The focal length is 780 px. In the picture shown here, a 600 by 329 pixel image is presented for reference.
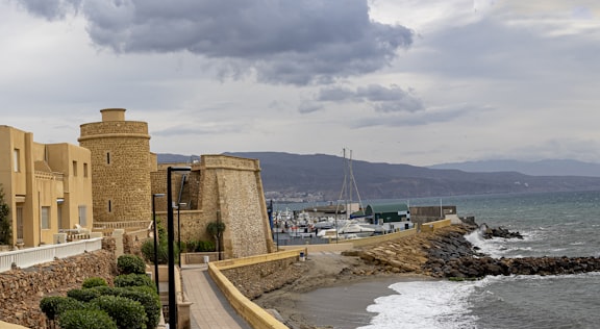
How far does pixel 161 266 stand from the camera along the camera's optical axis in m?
40.2

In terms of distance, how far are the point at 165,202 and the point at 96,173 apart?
7440 millimetres

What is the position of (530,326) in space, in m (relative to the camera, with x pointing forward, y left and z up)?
(27.00, -8.00, -5.62)

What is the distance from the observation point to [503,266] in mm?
50762

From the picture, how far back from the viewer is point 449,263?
176ft

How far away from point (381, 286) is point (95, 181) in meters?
17.6

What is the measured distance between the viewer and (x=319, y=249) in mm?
58444

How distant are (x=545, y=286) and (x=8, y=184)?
27.3 metres

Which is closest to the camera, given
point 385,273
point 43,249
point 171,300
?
point 171,300

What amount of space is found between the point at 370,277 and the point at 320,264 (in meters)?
3.99

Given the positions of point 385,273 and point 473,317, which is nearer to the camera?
point 473,317

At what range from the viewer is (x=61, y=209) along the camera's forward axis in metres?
36.5

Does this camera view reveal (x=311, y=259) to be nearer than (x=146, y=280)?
No

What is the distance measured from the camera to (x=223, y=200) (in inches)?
2045

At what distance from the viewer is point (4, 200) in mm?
29110

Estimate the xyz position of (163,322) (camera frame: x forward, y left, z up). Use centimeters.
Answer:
(2409, 427, -492)

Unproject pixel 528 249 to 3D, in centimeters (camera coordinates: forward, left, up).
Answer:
(7045, -2055, -766)

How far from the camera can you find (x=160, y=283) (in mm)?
33011

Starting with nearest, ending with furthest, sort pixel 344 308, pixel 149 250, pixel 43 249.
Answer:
1. pixel 43 249
2. pixel 344 308
3. pixel 149 250

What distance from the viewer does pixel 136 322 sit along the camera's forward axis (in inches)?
696

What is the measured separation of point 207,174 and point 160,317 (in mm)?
29570

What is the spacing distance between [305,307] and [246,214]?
65.8 feet

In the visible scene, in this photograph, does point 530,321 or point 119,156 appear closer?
point 530,321
